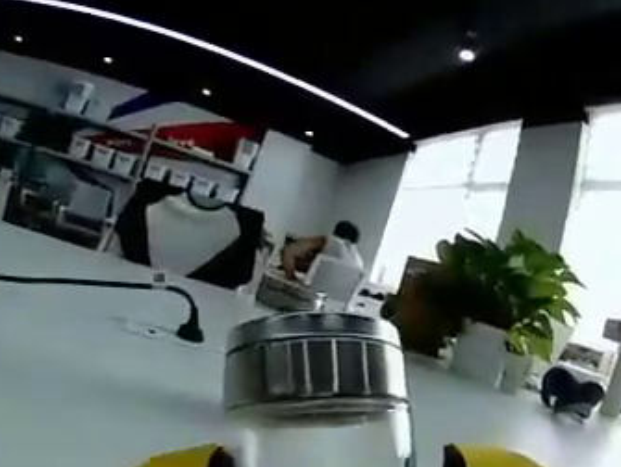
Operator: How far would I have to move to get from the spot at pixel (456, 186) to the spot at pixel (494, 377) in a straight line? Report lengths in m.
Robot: Somewhere around 3.09m.
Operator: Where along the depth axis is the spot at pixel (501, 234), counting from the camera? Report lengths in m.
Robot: Looks like 2.79m.
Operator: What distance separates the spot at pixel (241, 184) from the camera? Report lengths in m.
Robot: Looks like 5.08m.
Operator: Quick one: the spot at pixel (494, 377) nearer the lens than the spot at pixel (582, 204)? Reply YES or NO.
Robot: YES.
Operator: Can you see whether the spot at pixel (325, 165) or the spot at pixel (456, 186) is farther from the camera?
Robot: The spot at pixel (325, 165) is the more distant one.
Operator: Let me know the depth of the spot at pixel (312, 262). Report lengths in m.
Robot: The camera is 2.64m from the spot at pixel (312, 262).
